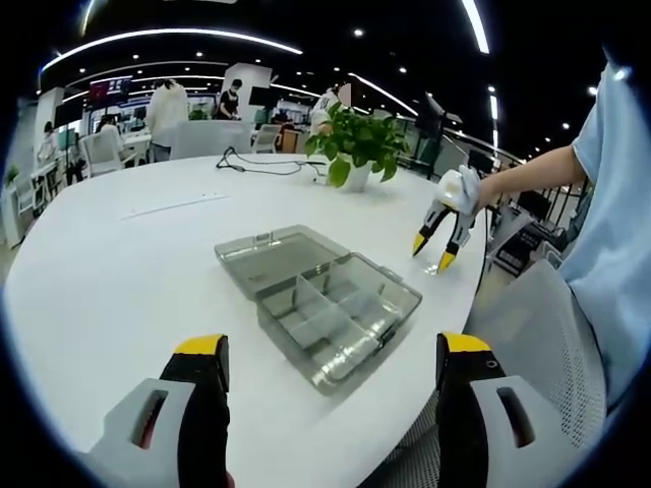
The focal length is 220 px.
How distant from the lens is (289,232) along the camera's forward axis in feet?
1.16

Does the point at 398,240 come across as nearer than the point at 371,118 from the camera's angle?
Yes

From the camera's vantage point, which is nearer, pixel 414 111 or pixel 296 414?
pixel 296 414

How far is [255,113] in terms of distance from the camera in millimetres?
3240

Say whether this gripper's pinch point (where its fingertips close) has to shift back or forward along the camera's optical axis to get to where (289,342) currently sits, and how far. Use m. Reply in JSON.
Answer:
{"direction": "forward", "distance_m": 0.053}

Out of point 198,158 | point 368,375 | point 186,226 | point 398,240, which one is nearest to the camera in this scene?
point 368,375

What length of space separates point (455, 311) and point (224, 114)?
419.0 cm

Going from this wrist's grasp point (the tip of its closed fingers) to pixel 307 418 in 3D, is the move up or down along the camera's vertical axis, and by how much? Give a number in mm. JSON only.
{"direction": "down", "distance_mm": 93}

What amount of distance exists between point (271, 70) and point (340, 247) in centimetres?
621.4

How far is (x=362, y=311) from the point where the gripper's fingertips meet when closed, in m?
0.12

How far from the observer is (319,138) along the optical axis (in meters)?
0.66

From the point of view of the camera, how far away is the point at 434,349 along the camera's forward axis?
0.23 metres

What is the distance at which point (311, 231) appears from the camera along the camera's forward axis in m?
0.36

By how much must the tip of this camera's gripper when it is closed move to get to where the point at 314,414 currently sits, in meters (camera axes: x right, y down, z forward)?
(-0.017, 0.092, 0.028)

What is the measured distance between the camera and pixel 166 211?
0.37 metres

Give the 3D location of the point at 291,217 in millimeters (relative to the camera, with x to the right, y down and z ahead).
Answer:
(-87, -57, 469)

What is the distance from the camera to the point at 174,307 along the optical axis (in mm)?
197

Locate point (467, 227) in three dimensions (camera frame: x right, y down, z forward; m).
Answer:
(0.251, -0.029, 0.336)

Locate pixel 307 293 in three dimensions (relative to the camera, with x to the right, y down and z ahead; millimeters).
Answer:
(-24, 53, 222)

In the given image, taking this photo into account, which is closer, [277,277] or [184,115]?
[277,277]

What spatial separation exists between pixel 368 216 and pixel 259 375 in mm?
483

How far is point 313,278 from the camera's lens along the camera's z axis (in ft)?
0.85

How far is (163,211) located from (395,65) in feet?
16.24

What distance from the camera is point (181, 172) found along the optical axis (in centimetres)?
62.8

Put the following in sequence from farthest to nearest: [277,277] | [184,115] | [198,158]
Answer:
[184,115]
[198,158]
[277,277]

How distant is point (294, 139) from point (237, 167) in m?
3.88

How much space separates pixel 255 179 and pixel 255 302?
56.7 centimetres
